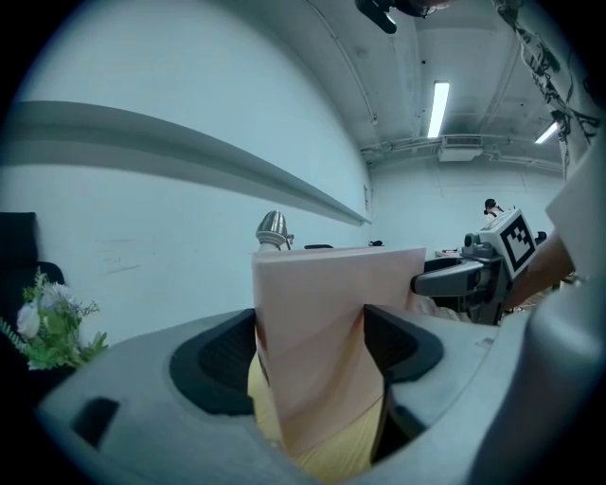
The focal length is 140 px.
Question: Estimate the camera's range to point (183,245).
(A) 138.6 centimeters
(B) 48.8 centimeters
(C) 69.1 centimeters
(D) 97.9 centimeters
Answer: B

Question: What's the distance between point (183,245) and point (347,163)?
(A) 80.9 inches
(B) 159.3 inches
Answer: A

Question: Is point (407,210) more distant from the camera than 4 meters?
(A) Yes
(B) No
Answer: B

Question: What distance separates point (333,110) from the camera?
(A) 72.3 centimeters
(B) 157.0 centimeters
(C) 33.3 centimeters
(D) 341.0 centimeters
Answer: B

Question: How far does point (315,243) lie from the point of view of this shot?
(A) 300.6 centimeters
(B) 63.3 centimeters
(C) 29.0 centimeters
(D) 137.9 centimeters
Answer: D

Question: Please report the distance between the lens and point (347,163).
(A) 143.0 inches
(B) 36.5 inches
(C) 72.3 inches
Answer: C

